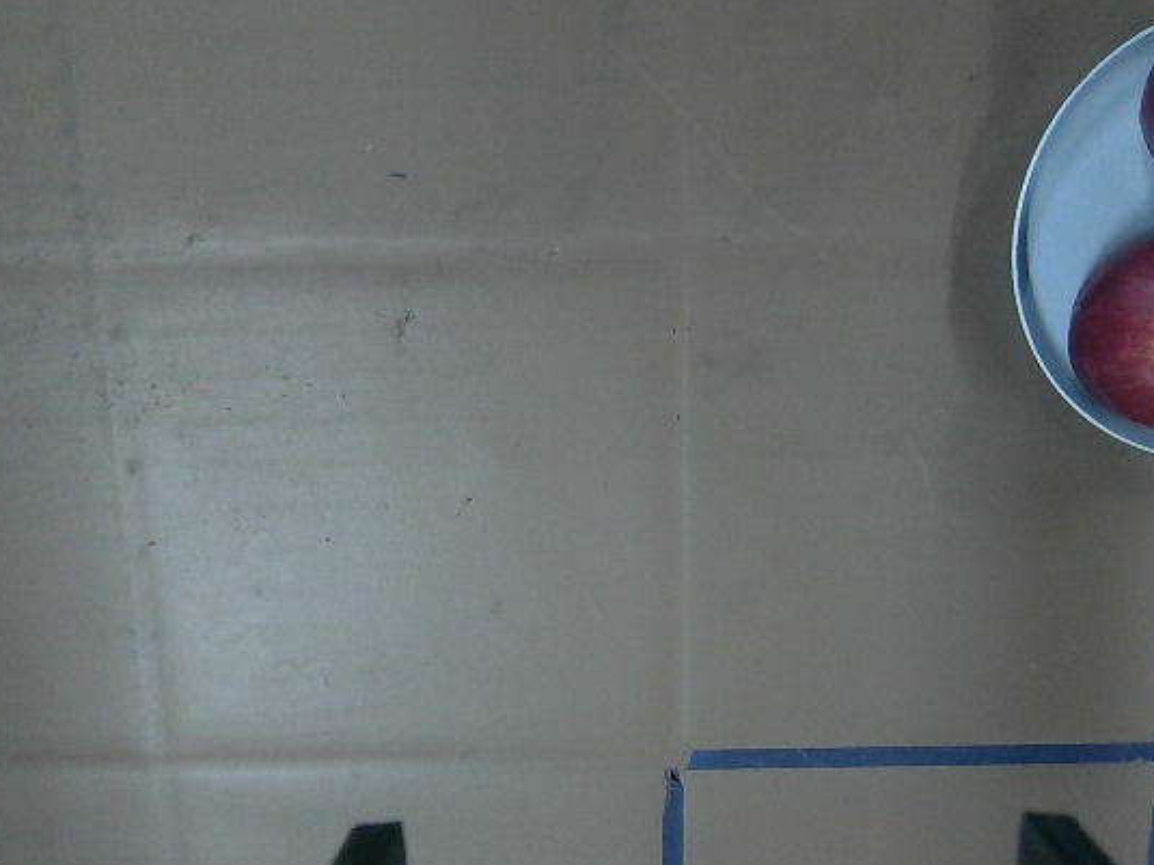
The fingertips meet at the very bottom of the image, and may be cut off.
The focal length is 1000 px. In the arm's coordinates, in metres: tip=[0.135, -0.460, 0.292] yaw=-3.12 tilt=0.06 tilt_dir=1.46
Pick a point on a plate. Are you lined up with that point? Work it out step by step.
Plate: pixel (1060, 242)
Spot straight below the gripper: (666, 513)
Gap right in the image ≈ 0.168 m
Gap up in the image ≈ 0.115 m
Image right, in the arm's axes = (cos(yaw), sin(yaw)) = (cos(-3.12), sin(-3.12)) = (-1.000, -0.022)
Image up, in the arm's axes = (-sin(yaw), cos(yaw)) = (0.022, -1.000)
Move = gap right * image right + gap up * image up = 0.168 * (-1.000, -0.022) + 0.115 * (0.022, -1.000) = (-0.165, -0.119) m
Target = tip + move = (0.135, -0.460) + (-0.165, -0.119) = (-0.030, -0.579) m
Distance to move = sqrt((-0.165)^2 + (-0.119)^2) = 0.203 m
Lined up (within 0.02 m)? 0.203 >= 0.02, so no
